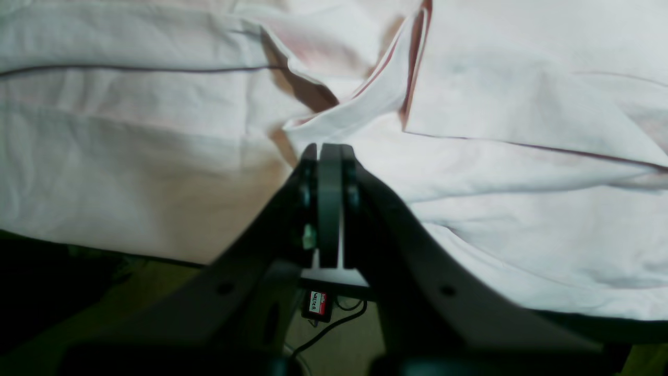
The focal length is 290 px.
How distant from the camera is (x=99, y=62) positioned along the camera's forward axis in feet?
0.62

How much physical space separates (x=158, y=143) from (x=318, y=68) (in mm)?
122

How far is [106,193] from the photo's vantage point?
20.9cm

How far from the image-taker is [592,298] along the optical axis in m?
0.18

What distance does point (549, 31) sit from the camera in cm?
16.7

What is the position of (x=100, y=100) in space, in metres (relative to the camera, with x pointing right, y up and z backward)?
(-0.164, 0.062, -0.199)

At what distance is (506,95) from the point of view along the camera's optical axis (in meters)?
0.17

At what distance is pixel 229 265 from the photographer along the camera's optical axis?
0.211 ft

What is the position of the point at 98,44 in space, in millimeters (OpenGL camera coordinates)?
(-155, 94, -185)

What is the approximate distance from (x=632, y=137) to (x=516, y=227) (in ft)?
0.26

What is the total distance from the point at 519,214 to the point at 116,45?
280 millimetres

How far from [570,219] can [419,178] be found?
100 mm

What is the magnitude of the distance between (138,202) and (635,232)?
13.11 inches

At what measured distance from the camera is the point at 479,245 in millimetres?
185

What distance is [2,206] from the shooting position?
0.712 feet

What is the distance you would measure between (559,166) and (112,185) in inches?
11.88

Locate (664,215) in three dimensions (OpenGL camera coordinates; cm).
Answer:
(20.5, -1.7, -17.4)

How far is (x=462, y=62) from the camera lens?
168 millimetres
